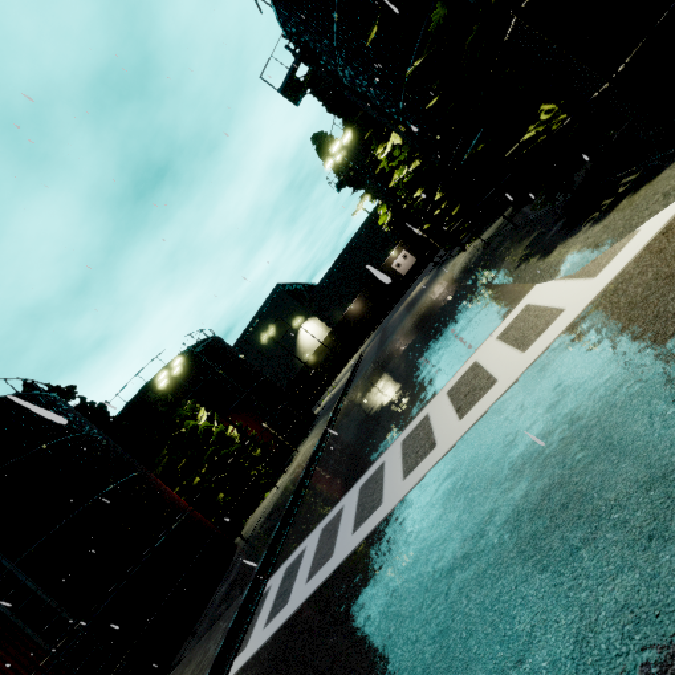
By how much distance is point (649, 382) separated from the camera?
3795 millimetres

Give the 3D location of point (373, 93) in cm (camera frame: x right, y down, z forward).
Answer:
(136, -966, 1764)

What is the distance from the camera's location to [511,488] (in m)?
4.35

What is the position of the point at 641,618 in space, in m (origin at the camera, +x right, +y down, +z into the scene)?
(1.66, 1.55, 2.39)

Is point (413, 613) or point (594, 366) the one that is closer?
point (413, 613)

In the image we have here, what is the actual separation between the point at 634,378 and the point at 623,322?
3.61 feet

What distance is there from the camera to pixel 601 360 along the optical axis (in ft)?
15.4

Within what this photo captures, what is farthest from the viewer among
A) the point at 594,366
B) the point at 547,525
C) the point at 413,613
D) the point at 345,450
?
the point at 345,450

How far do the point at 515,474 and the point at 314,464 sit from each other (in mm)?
13889

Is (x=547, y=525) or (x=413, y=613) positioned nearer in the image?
(x=547, y=525)

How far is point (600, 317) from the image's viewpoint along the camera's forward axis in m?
5.43

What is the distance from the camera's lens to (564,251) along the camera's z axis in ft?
27.6

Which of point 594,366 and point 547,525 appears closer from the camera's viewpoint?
point 547,525

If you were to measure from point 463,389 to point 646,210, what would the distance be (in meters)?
3.73

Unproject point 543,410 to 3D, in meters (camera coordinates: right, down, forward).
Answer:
(2.30, 0.84, 4.95)

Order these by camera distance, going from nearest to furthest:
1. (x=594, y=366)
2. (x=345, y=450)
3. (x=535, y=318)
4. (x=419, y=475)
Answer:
(x=594, y=366) < (x=419, y=475) < (x=535, y=318) < (x=345, y=450)

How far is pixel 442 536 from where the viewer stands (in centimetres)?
479

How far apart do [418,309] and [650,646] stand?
2553 cm

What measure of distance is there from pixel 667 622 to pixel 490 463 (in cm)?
282

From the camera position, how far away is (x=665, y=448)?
3129 millimetres

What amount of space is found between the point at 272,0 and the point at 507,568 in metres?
19.6

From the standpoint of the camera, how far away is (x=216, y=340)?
127 ft

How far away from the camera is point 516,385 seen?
6081mm
